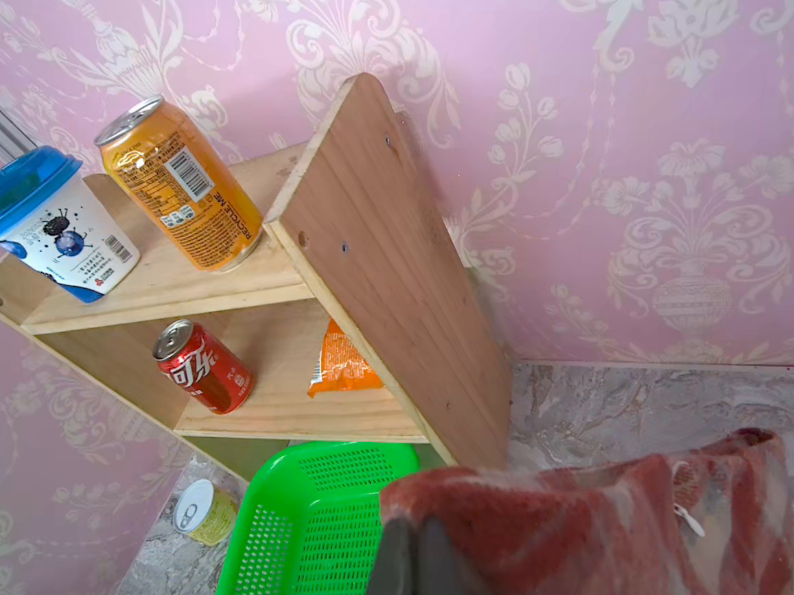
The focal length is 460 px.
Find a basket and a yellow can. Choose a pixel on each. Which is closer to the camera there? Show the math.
Basket: at (298, 562), depth ≈ 65.6 cm
Yellow can: at (161, 159), depth ≈ 30.9 cm
Depths: 30.9 < 65.6
Closer to the camera: yellow can
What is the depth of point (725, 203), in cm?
45.0
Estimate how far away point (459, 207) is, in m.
0.544
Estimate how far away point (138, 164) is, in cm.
30.8
